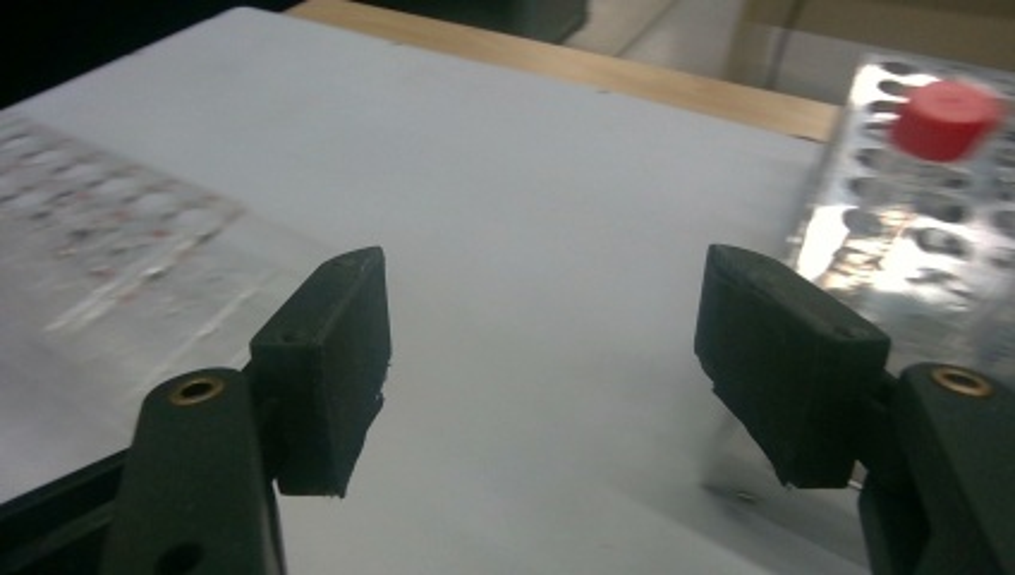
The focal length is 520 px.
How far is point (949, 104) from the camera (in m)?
0.128
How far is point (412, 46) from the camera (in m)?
0.505
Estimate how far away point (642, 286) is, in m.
0.268
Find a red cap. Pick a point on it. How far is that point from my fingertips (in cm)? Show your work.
Where the fingertips would meet: pixel (548, 317), depth ≈ 11.2 cm
Red cap: pixel (946, 116), depth ≈ 12.6 cm
Forward = object depth - fingertip depth = 12.6 - 11.2 = 1.4 cm
Right of the fingertips ≈ 9.8 cm
Down from the fingertips ≈ -4.8 cm
Total distance = √(forward² + right² + down²) = √(1.4² + 9.8² + (-4.8)²) = 11.0 cm
